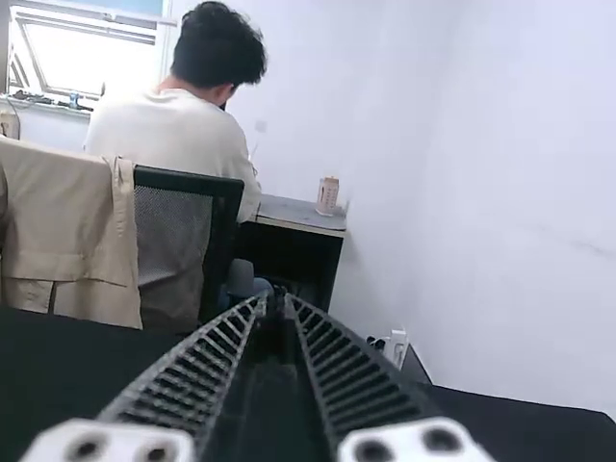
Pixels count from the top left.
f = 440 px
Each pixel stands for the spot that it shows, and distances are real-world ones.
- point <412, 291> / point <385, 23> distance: 1.043 m
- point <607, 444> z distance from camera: 0.489 m
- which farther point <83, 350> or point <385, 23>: Point <385, 23>
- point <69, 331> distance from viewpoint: 0.607 m
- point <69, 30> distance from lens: 2.041 m
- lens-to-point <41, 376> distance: 0.505 m
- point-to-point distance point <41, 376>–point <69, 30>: 2.034 m
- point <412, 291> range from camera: 1.496 m
